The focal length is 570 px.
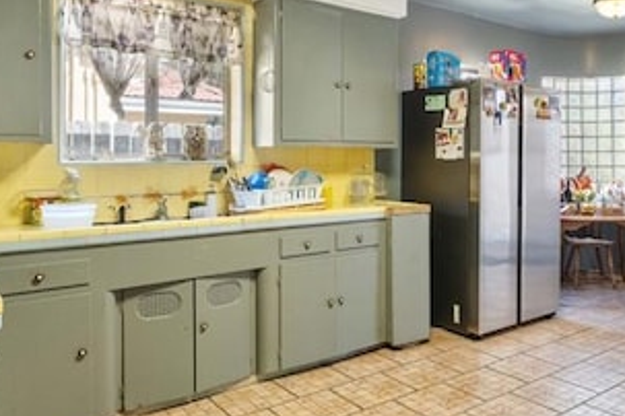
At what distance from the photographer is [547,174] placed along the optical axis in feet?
13.4

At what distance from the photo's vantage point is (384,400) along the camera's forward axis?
9.94ft

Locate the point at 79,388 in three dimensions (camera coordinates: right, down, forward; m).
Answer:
(-0.97, 0.78, 2.91)

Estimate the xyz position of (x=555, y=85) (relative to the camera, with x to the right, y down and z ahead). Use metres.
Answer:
(2.62, -1.32, 5.60)

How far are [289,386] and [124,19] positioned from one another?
2.23 m

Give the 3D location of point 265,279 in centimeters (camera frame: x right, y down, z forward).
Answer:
(-22, 38, 335)

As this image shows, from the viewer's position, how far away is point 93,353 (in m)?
2.93

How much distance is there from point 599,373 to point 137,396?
8.06 ft

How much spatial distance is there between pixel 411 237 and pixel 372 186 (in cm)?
62

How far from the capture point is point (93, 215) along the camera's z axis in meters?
3.13

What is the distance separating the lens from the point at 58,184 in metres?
3.30

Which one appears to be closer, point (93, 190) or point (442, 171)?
point (93, 190)

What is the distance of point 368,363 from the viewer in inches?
141

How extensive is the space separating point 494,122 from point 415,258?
1086 millimetres

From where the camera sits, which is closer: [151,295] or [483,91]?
[151,295]

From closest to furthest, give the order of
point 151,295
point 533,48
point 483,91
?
point 151,295, point 483,91, point 533,48

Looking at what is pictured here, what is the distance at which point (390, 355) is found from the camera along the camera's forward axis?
3.69 m

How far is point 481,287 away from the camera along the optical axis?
12.6 feet

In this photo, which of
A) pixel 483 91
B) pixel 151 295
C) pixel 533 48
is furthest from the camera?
pixel 533 48

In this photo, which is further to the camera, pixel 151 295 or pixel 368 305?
pixel 368 305

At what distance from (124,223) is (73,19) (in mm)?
1109

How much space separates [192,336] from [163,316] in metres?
0.19

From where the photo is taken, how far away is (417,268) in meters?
3.78
